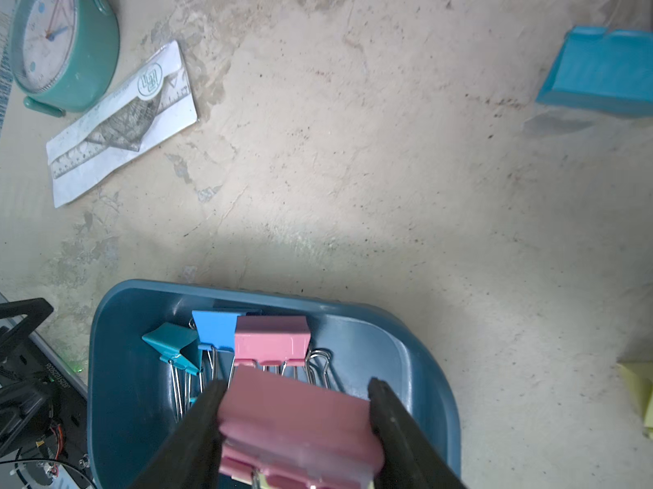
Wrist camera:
- Given 30 mm, is the point at (397, 441) nearer the camera than that? Write 1 for yes and 0 for no.
- 0
- camera to the point at (121, 331) distance pls
A rough figure will do. Tell me briefly.
- 207 mm from the camera.
- What is the true 3D distance from the point at (121, 331) to the point at (506, 272)? A rough figure will do. Tell me briefly.
- About 282 mm apart.
- Compute the depth of the point at (20, 210) in camera coordinates. A rough figure will do. Answer in a sentence.
- The point at (20, 210) sits about 322 mm away.
- How far from the camera would you say the point at (13, 429) is? A rough figure will do. Tell me briefly.
- About 149 mm from the camera.
- How far is the point at (20, 210) to the point at (466, 371)? A rough figure will do. Answer in a sentence.
- They're about 528 mm apart.
- Find the depth of the point at (466, 371). A rough figure will do. Answer in a sentence.
- I'd say 186 mm.
- Estimate the distance between the camera and the point at (405, 336). A rough figure will do. Answer in a sentence.
- The depth is 132 mm.
